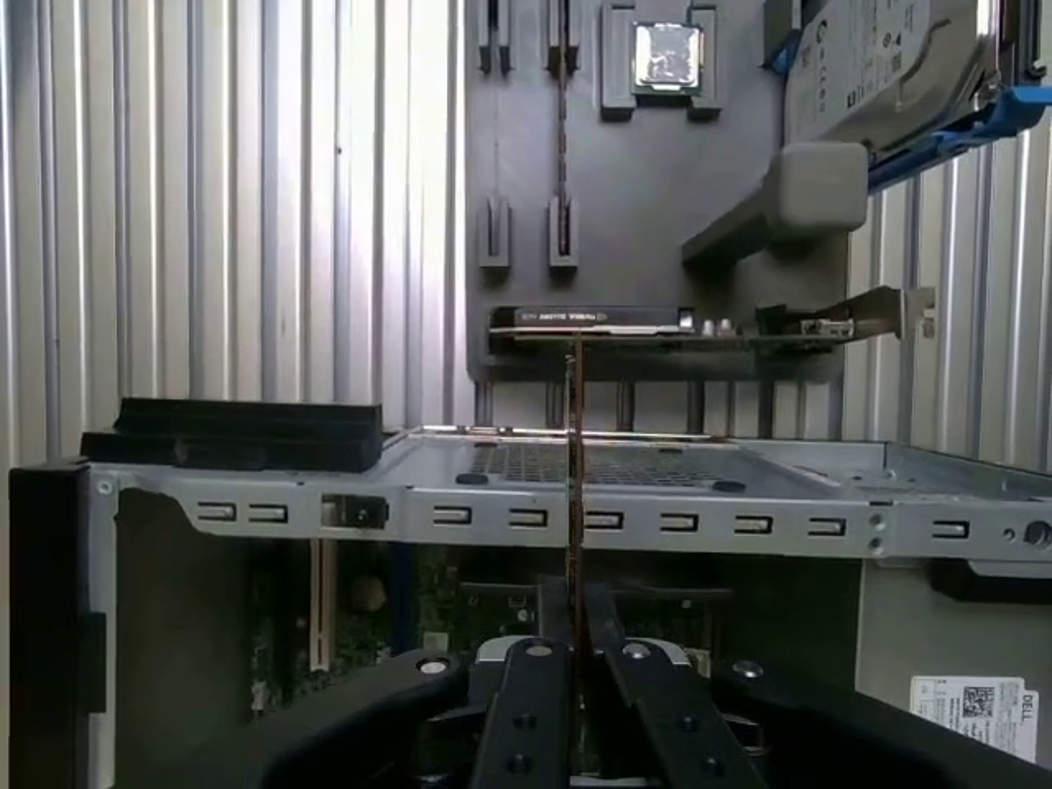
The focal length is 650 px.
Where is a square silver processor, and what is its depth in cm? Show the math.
Location: (666, 61)
Edges: (633, 58), (701, 58)
Apparent span = 701 - 633 = 68 px
Actual span ~ 3.5 cm
Depth = focal length * actual span / apparent span = 650 * 3.5 / 68 = 33.5 cm
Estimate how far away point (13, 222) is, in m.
0.35
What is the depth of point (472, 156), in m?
0.34
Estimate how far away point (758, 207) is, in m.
0.23
